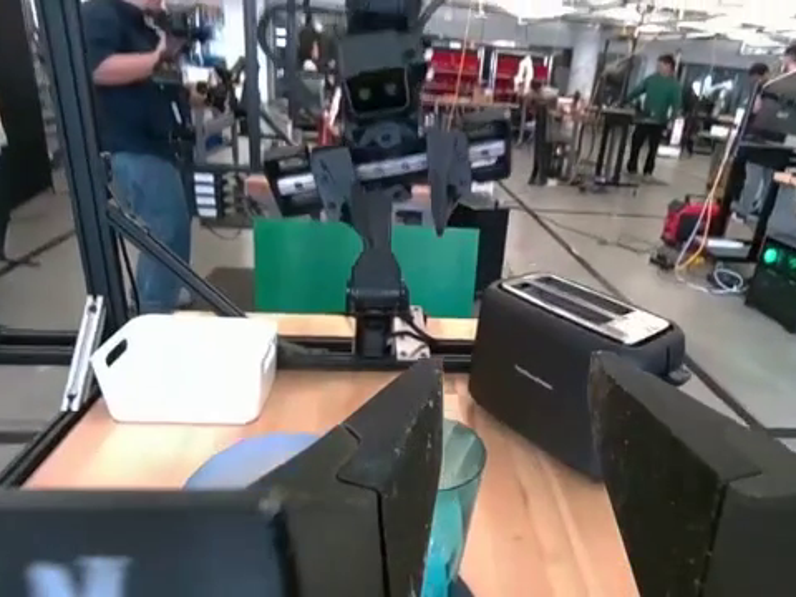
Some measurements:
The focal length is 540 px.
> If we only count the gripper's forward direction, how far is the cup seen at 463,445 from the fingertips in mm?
264 millimetres
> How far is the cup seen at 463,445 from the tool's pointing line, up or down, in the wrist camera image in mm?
208 millimetres down
